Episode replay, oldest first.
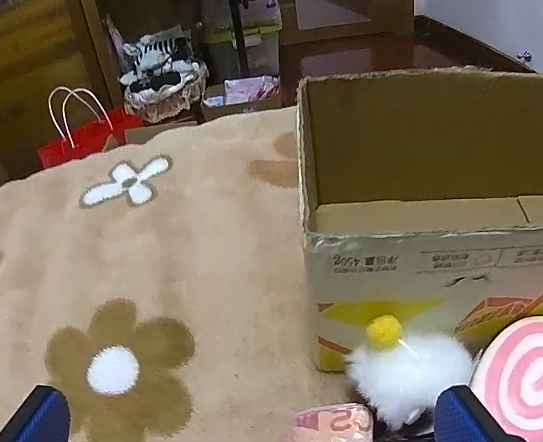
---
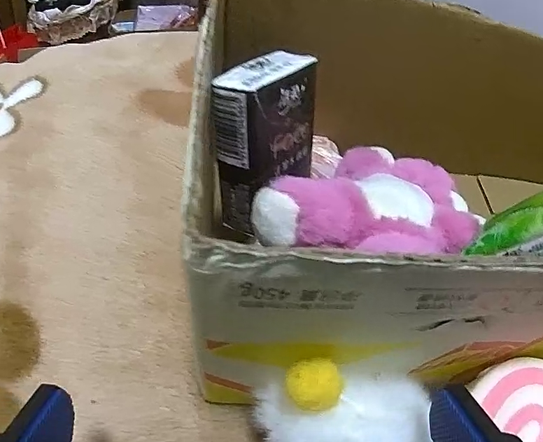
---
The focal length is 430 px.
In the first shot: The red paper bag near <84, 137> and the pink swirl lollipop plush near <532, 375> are 0.91 meters apart.
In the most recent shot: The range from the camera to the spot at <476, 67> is 0.20 meters.
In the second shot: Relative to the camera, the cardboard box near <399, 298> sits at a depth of 0.09 meters.
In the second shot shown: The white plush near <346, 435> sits 0.11 meters from the camera.
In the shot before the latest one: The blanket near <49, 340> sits 0.27 meters from the camera.
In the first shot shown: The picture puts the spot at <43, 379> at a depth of 0.25 meters.
